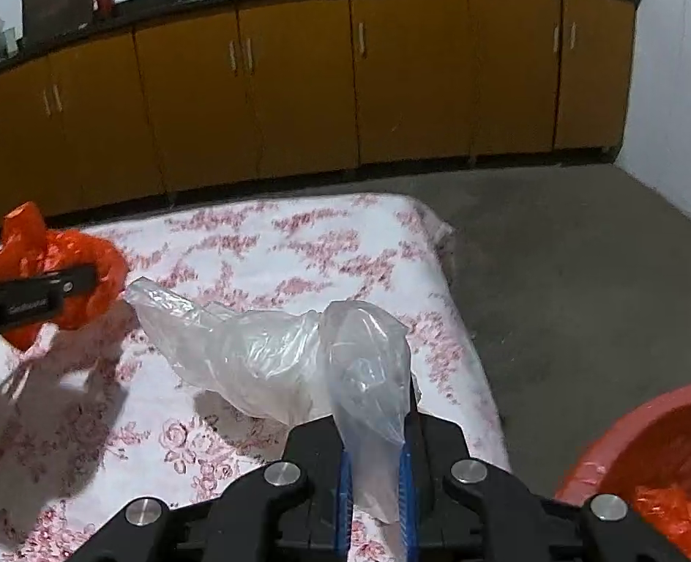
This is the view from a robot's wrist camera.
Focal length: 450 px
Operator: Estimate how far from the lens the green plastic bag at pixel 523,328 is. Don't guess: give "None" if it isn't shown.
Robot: None
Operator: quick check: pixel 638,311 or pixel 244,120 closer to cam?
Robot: Pixel 638,311, I think.
